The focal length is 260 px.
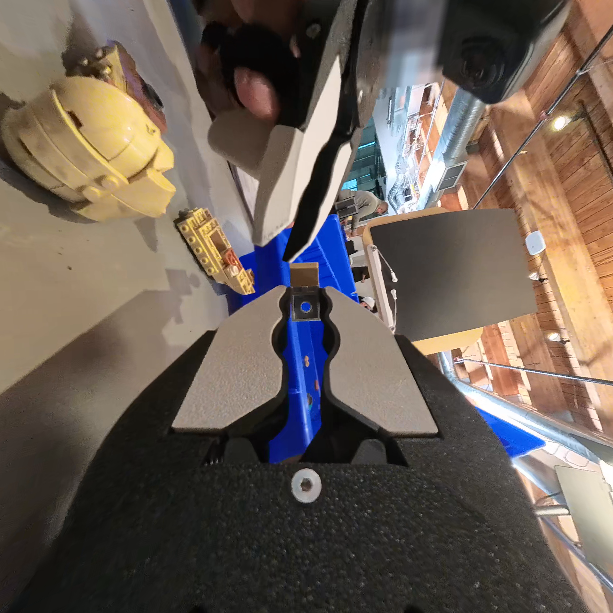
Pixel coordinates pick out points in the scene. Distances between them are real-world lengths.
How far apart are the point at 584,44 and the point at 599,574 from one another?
5.550m

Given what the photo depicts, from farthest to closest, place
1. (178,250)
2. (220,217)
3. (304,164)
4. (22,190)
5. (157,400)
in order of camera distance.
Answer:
1. (220,217)
2. (178,250)
3. (304,164)
4. (22,190)
5. (157,400)

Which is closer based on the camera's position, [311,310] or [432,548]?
[432,548]

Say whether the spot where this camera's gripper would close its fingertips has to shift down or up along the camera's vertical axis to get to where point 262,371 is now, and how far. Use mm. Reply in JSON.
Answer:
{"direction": "down", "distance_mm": 28}

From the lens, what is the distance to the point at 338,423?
0.072m

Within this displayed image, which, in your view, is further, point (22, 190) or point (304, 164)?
point (304, 164)

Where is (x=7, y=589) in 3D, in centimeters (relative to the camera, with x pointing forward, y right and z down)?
(6.9, -8.0, 7.6)

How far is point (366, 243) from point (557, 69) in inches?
157.08

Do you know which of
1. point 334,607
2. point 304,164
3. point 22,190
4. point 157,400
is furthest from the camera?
point 304,164

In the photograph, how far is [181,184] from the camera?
189 millimetres

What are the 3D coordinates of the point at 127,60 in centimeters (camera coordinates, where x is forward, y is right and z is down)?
(13.3, -9.3, -12.8)

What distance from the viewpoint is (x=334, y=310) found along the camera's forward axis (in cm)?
10.8

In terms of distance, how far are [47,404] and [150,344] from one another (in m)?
0.048

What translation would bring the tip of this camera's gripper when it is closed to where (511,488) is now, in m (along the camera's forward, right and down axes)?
(-0.090, 0.044, 0.047)

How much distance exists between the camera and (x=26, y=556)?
0.074 meters

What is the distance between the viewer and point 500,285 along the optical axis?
64.7 centimetres

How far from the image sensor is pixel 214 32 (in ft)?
0.486

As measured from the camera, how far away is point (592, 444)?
0.501 metres

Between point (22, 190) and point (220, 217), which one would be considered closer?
point (22, 190)

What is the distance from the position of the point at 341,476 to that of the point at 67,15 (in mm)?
226

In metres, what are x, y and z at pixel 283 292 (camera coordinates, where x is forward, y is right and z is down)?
(0.119, -0.011, -0.007)

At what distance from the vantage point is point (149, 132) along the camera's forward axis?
0.092 meters

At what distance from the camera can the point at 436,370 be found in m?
0.082

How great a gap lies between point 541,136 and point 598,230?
4.347 feet

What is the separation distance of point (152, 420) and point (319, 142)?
0.457 feet

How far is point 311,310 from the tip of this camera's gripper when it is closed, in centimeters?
1.2

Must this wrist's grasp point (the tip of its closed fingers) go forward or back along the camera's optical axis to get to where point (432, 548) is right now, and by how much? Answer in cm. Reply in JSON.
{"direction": "back", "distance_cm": 10.2}
